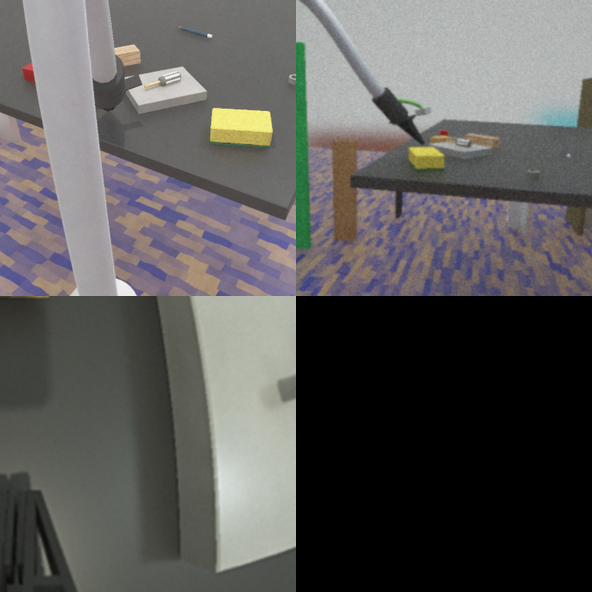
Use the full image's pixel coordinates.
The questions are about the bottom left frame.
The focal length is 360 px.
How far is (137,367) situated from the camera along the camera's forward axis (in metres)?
0.126

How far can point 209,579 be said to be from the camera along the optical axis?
0.133 metres

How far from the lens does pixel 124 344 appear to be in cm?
12.5

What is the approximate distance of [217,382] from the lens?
0.112 metres

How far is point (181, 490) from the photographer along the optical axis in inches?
4.96

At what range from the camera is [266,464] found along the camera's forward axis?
4.67 inches

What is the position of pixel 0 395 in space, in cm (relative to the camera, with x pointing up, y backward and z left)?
(1.5, -10.4, 4.5)

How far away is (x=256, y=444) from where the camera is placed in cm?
11.7

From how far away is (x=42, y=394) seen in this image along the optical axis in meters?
0.110

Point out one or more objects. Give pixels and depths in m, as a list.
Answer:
- box [244,375]: 0.118 m
